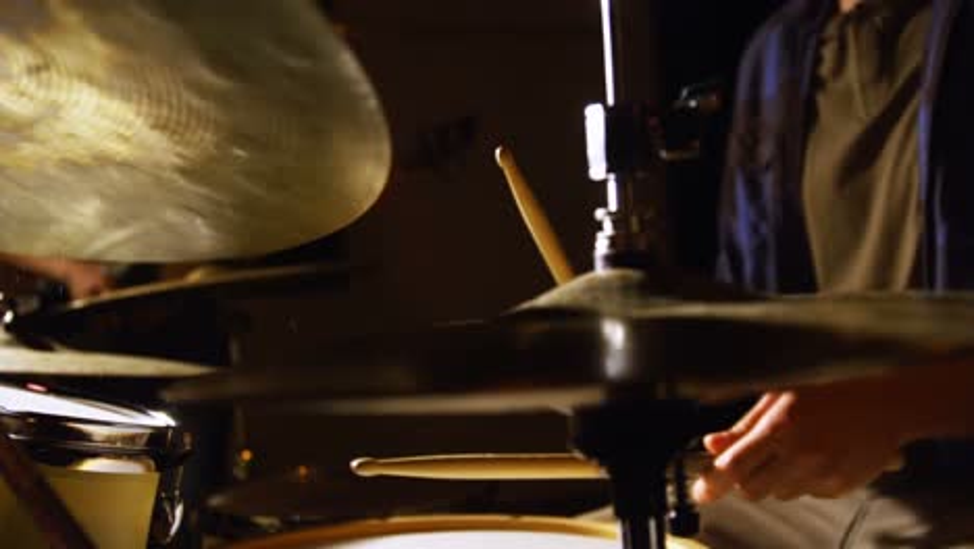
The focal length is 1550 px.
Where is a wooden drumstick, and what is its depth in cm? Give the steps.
Location: (481, 466)
Endpoints: (352, 466), (604, 473)
Size in pixels = √((604 − 352)² + (473 − 466)²) = 252 px
Actual size ≈ 20.1 cm
Depth = focal length × actual size / size in pixels = 1550 × 20.1 / 252 = 123.6 cm
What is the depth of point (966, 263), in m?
1.660
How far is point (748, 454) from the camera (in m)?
1.228
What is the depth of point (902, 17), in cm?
185.9
